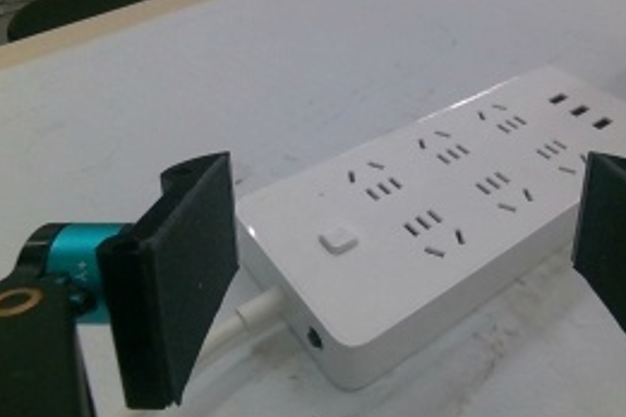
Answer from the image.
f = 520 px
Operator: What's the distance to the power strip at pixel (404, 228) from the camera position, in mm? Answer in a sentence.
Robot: The estimated depth of the power strip at pixel (404, 228) from the camera is 210 millimeters.
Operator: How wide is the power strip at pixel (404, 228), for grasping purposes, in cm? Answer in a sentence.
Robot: A gripper closing on the power strip at pixel (404, 228) needs an opening of about 8.9 centimeters.
